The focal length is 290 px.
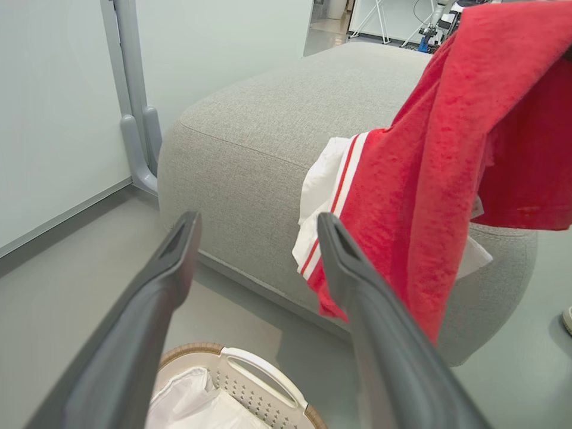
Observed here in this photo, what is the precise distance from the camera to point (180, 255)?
88 mm

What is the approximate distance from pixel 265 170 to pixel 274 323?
287 mm

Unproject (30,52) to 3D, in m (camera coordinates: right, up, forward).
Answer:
(-0.385, 0.246, 0.381)

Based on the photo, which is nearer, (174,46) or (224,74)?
(174,46)

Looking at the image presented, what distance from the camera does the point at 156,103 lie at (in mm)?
647

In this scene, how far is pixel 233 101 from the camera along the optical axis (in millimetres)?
445

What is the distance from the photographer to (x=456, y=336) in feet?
1.21

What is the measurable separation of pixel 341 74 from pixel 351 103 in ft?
0.45

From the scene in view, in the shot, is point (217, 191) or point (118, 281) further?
point (118, 281)

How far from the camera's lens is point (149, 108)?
62.8 cm

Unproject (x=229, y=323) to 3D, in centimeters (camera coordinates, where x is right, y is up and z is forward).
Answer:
(-9.7, -18.9, 50.2)

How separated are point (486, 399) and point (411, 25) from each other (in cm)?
341.9

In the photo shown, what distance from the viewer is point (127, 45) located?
1.733 feet

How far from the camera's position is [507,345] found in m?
0.58

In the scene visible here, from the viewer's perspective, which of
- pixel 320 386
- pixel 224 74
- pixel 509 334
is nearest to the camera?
pixel 320 386

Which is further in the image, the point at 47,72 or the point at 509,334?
the point at 509,334

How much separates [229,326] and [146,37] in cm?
59.0

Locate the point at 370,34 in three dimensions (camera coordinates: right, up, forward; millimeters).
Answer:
(905, 1915, 3147)

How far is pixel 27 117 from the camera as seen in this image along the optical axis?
1.350 ft

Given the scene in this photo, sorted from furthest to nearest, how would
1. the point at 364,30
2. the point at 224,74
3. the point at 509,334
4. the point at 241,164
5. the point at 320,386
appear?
1. the point at 364,30
2. the point at 224,74
3. the point at 509,334
4. the point at 320,386
5. the point at 241,164

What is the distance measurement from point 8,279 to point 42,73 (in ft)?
1.21

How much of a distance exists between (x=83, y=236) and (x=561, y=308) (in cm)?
104.0

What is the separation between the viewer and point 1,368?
1.183 ft
